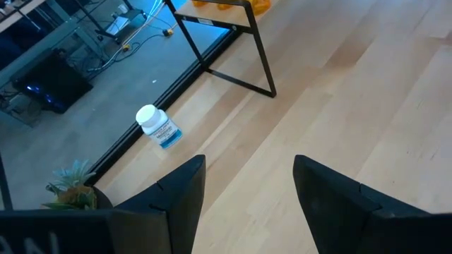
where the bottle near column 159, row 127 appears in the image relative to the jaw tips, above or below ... Above
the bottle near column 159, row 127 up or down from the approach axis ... Down
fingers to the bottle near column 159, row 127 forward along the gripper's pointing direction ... 28.6 cm
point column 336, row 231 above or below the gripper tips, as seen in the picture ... Below
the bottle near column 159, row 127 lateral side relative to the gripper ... Left
